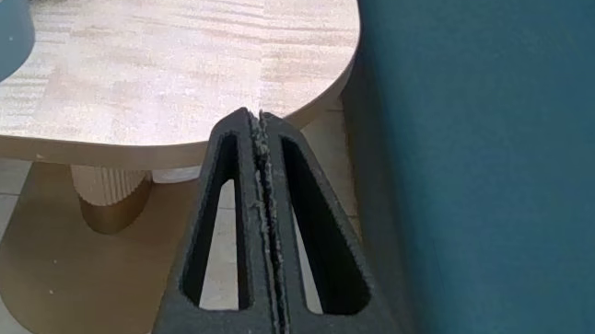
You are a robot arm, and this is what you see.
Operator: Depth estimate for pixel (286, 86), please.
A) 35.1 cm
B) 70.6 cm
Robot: A) 35.1 cm
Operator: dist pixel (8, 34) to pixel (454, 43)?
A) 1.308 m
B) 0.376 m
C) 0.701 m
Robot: C) 0.701 m
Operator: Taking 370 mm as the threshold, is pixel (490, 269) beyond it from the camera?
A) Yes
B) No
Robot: A) Yes
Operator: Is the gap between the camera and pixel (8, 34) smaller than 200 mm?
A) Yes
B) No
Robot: B) No
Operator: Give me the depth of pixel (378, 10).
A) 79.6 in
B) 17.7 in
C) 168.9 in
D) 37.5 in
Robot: D) 37.5 in
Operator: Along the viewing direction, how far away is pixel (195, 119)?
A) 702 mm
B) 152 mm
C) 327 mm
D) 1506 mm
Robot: C) 327 mm
